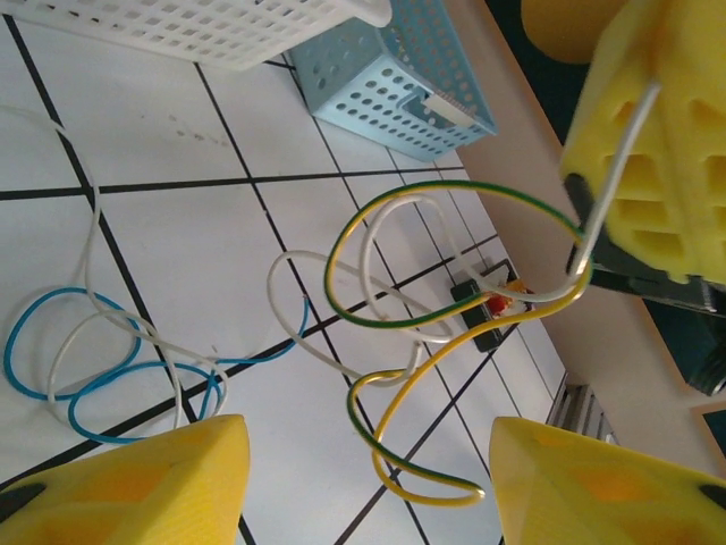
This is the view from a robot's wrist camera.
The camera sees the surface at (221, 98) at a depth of 28.7 centimeters.
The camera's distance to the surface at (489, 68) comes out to 62.2 centimeters.
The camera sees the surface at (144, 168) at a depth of 22.3 centimeters.
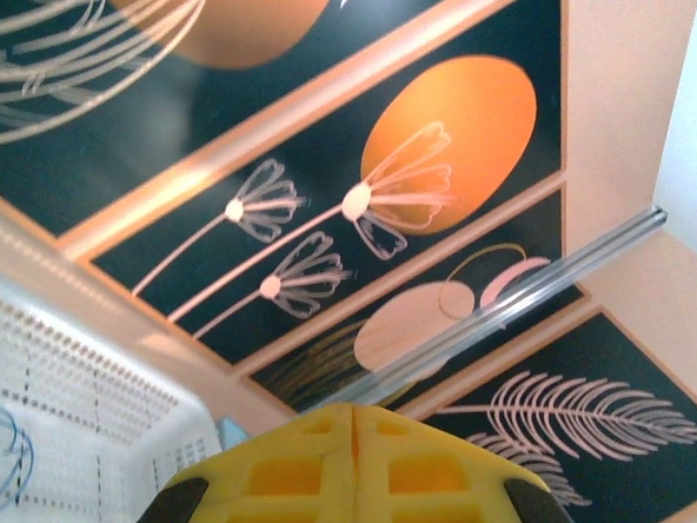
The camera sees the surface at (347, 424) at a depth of 8.1 centimeters.
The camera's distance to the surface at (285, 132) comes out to 50.1 centimeters.
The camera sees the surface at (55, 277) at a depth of 50.4 centimeters.
